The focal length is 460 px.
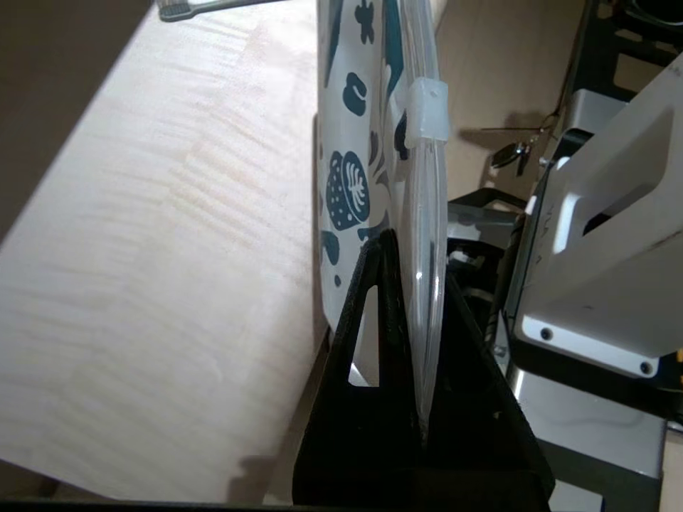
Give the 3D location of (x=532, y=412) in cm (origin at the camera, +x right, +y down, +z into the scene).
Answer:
(16.0, 13.1, 37.9)

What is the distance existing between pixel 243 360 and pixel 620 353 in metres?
0.331

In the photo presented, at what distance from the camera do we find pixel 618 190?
1.239ft

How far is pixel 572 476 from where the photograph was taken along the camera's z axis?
0.371m

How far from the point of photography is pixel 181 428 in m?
0.276

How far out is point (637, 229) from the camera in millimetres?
272

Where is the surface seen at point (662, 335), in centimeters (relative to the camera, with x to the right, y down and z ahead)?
(25.2, 6.2, 35.1)

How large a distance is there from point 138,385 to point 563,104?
49.0 cm

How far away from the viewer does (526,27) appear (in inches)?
50.91

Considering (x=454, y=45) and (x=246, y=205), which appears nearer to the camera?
(x=246, y=205)

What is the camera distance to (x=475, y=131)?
3.976ft

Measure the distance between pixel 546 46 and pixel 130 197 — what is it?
1.322 m

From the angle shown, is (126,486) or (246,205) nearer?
(126,486)

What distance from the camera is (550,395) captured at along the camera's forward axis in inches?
15.12

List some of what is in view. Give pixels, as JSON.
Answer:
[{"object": "printed bag", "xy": [357, 128]}]

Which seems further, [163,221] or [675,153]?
[163,221]

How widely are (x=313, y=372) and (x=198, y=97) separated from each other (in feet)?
0.693

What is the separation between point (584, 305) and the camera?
1.155 feet
